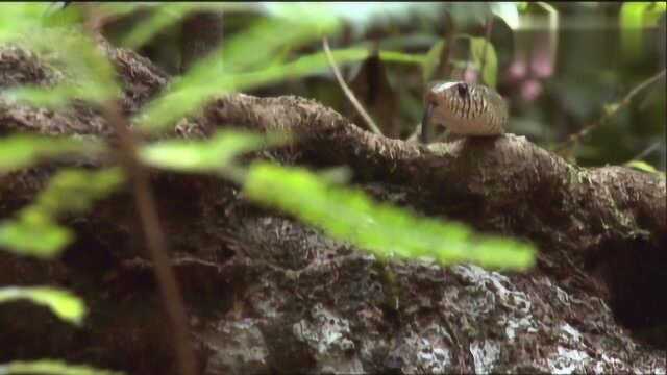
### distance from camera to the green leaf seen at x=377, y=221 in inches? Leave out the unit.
15.1

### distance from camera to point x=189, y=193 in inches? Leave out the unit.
21.5

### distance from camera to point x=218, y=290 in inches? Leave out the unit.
21.7

